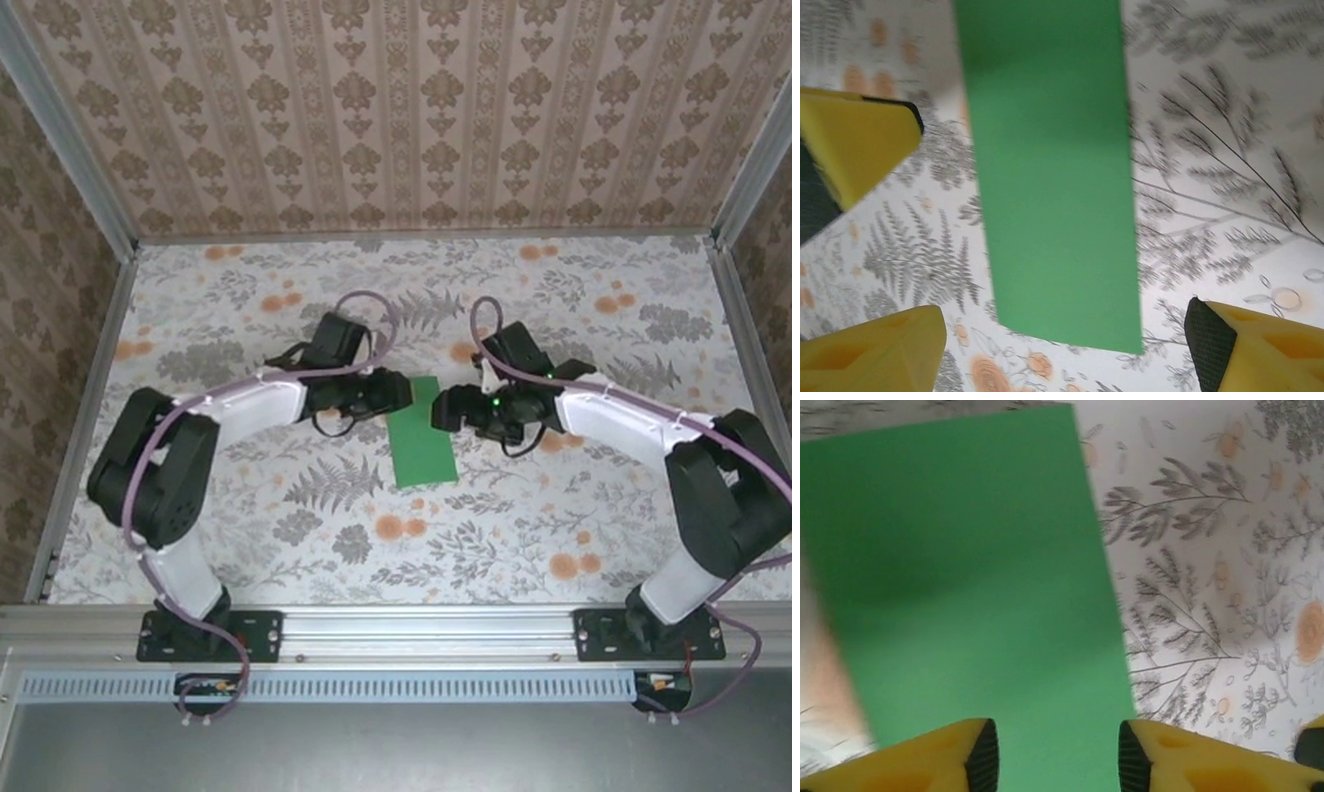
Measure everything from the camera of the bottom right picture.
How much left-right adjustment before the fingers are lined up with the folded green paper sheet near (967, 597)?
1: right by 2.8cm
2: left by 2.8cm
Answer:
2
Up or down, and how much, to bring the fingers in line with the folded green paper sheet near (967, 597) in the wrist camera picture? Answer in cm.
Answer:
up by 0.5cm
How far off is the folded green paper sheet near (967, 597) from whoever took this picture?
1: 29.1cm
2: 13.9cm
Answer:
2
